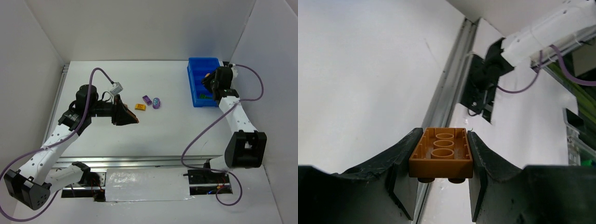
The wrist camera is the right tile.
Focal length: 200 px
Prompt: How far from the camera would you say the point at [470, 0] is (inches)?
Response: 27.4

Prompt: distance from camera to the point at [322, 102] (inches)?
Response: 14.9

Prompt: the camera and the brown brick at [441, 152] less than 10 inches apart?
Response: yes

Prompt: Need the closer of the point at [355, 149] and the point at [455, 150] to the camera.
Response: point at [455, 150]

Prompt: Kindly provide the distance between the point at [470, 0] and the brown brick at [441, 152]. In inches, please.
Response: 28.1

Prompt: How much distance separates the camera from the point at [364, 103] (inches)?
Response: 16.4

